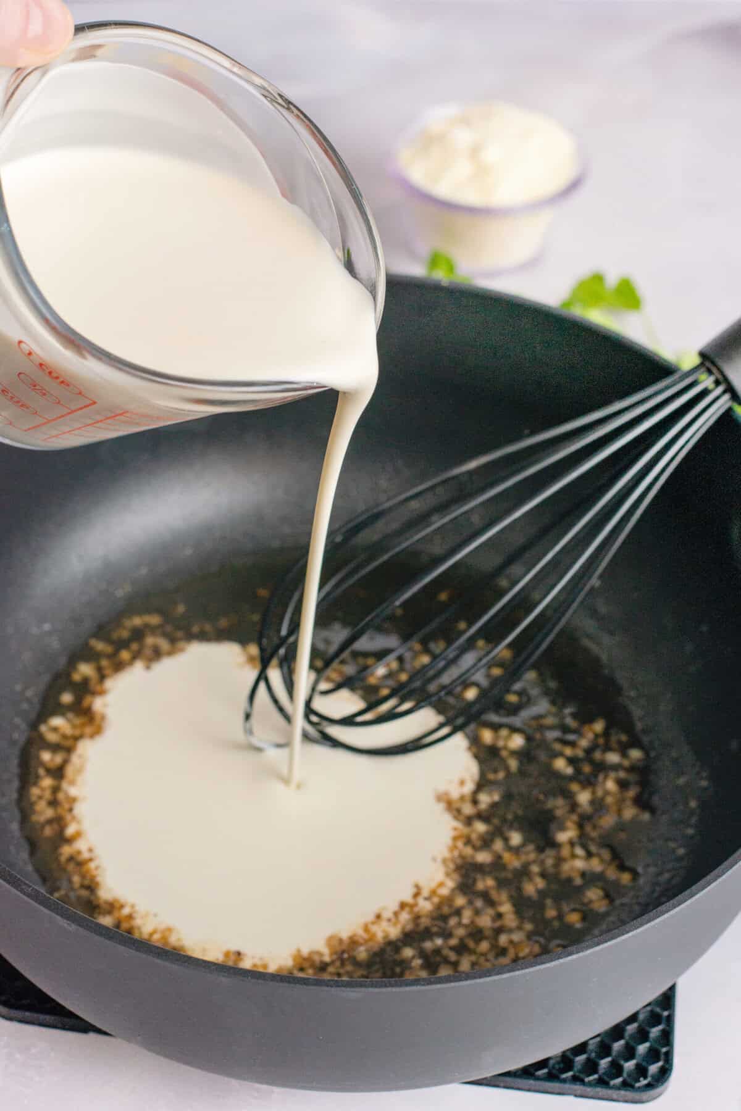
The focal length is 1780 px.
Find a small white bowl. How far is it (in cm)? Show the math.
Location: (477, 222)
Edges: (390, 171), (541, 244)
Span in pixels = √((541 - 390)² + (244 - 171)²) = 168 px
Actual span ≈ 7.0 cm
Depth = focal length · actual span / span in pixels = 1780 · 7.0 / 168 = 74.2 cm
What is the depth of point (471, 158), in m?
0.74
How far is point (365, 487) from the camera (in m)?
0.68
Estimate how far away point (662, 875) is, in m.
0.58
